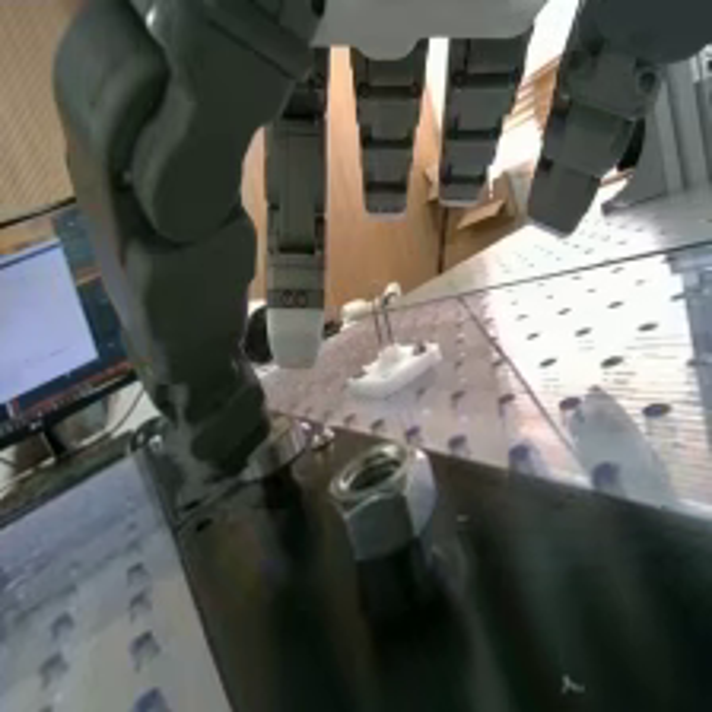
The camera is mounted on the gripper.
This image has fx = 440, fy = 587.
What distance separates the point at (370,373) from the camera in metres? About 0.230 m from the camera.
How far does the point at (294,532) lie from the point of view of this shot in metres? It's about 0.119 m away.
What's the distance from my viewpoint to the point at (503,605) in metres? About 0.070 m from the camera.
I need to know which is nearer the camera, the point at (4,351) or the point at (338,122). The point at (4,351) is closer.
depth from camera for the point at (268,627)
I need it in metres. 0.089 m or so.
